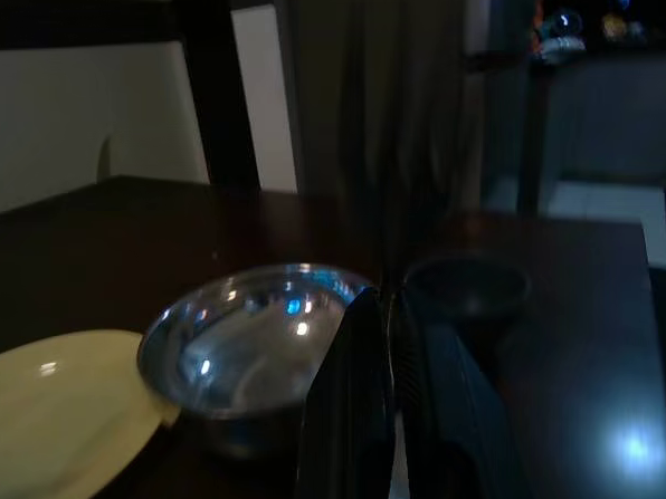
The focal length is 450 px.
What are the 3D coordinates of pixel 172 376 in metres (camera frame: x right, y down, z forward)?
(-0.100, 0.080, 0.284)

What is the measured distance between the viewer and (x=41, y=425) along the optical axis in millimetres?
324

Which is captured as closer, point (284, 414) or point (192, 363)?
point (284, 414)

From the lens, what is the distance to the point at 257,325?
0.335 m

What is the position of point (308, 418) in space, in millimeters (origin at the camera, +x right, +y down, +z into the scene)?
(-4, 27, 72)

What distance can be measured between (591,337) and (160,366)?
322 mm

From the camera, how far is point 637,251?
1.560ft

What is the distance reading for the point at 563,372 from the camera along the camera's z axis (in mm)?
325

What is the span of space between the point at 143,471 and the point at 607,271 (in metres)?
0.438

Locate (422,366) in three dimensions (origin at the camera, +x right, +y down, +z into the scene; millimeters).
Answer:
(15, 20, 75)

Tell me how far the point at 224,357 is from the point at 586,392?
250 millimetres

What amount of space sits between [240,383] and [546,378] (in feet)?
0.703

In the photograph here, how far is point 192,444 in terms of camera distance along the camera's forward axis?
29.5 cm

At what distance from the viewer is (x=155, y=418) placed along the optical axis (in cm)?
29.7

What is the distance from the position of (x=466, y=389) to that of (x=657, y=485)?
250 millimetres

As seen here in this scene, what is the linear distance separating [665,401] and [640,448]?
0.050 metres

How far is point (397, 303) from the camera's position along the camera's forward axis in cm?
9.5

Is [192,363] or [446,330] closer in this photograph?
[446,330]

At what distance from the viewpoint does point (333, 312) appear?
12.82 inches

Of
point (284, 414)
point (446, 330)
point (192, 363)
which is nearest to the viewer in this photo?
point (446, 330)

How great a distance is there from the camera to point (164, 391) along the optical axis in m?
0.263

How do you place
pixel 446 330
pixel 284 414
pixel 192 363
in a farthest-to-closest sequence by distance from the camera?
pixel 192 363 → pixel 284 414 → pixel 446 330

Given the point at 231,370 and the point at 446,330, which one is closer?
the point at 446,330
